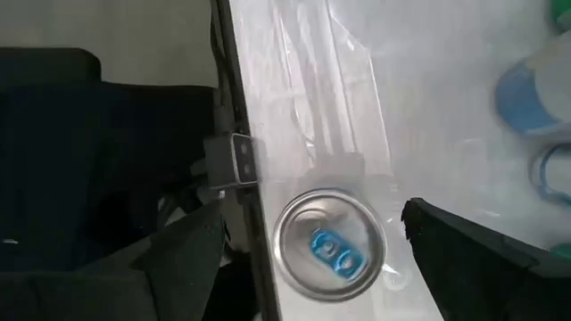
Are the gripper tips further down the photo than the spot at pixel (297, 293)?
no

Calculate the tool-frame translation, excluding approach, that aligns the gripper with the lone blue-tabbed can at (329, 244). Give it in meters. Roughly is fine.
right: 0.02 meters, down: 0.10 meters

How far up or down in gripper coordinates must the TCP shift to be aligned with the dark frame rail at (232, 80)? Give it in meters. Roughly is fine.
up: 0.03 meters

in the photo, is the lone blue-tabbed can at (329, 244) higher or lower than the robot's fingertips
lower

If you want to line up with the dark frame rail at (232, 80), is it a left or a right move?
left

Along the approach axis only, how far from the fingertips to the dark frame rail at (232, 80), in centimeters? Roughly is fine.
20 centimeters

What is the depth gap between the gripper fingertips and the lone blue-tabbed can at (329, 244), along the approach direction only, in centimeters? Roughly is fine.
11 centimeters

